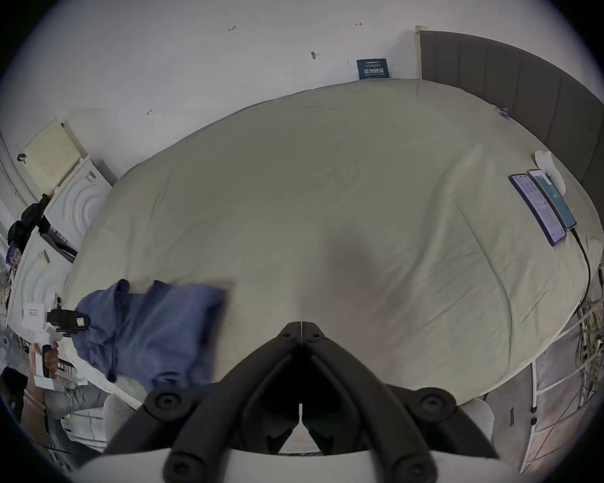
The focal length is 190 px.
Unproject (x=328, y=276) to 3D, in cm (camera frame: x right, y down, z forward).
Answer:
(3.0, 4.0, 21.5)

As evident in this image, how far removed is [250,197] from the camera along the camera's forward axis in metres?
0.32

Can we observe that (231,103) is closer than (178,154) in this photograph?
No

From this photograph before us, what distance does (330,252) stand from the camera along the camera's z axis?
230 mm

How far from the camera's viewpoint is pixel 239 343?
194mm

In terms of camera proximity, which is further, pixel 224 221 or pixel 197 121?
pixel 197 121

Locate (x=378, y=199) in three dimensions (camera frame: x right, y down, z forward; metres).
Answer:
(0.109, -0.060, 0.257)

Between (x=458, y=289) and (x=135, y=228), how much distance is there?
67.6cm

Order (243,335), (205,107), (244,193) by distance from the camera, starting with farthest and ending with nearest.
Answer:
(205,107) → (244,193) → (243,335)

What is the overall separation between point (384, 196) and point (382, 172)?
0.187 ft

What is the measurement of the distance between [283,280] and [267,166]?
0.25 m

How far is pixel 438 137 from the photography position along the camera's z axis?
306 mm

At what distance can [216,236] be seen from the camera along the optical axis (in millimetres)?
291

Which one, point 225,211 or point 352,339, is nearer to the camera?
point 352,339

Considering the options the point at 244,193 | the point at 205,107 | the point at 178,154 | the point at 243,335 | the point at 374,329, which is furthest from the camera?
the point at 205,107

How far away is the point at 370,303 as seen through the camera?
187 mm

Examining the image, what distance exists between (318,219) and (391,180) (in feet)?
0.44

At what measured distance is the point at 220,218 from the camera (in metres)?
0.31

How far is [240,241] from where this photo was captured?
0.27 metres

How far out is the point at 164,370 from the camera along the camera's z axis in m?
0.17

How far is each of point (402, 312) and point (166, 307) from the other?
30.6 cm

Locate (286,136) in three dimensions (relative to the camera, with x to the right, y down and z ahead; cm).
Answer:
(-3.8, -26.3, 43.6)

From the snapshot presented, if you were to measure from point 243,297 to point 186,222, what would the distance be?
218mm
